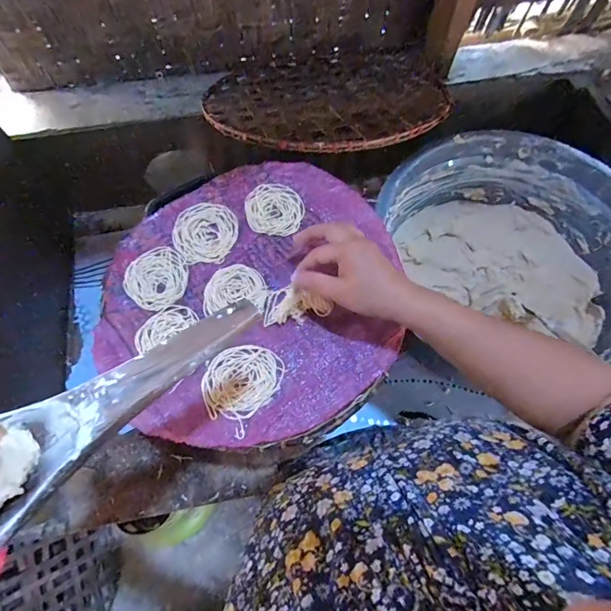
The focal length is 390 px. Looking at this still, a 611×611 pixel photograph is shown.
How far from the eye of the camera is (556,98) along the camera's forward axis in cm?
71.6

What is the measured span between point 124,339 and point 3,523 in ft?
0.897

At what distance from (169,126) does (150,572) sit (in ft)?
4.091

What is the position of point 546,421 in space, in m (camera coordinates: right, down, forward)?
(0.216, 0.105, 0.350)

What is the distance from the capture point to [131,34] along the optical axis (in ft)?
2.216

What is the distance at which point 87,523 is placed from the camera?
550 millimetres

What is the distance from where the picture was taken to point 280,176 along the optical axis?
512 millimetres

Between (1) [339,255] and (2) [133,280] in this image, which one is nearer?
(1) [339,255]

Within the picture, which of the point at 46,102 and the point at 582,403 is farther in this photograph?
the point at 46,102

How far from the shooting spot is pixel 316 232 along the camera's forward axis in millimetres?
412

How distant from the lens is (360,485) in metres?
0.309

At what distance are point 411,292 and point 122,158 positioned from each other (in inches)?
23.22

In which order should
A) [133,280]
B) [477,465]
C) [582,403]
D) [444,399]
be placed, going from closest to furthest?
1. [477,465]
2. [582,403]
3. [133,280]
4. [444,399]

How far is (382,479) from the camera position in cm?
30.7

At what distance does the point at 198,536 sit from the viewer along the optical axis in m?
1.222

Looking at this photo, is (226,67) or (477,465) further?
(226,67)

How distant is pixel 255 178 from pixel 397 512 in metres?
0.415

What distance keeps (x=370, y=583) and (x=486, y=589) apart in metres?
0.064

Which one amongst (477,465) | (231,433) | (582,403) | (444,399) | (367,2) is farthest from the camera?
(367,2)

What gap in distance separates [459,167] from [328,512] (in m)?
0.584

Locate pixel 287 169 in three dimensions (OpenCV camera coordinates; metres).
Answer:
(-0.025, -0.181, 0.516)

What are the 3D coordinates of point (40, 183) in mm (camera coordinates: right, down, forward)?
(-424, -195, 622)

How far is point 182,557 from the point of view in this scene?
1197 mm
